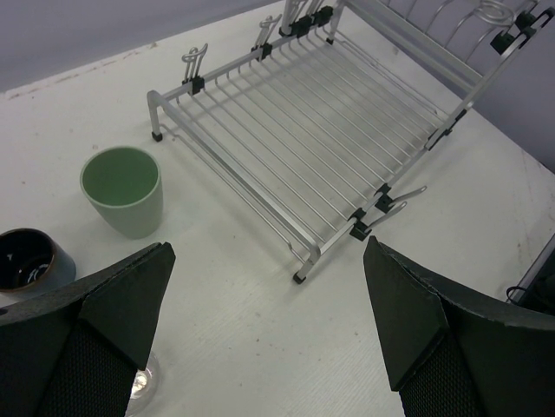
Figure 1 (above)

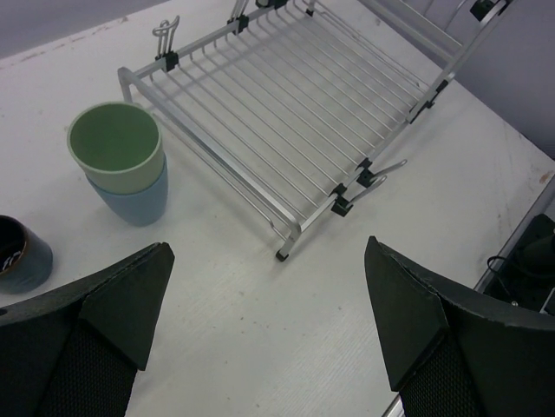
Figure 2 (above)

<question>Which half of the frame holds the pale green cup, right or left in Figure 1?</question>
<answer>Left.</answer>
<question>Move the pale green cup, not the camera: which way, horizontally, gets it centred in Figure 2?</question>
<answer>Right.</answer>
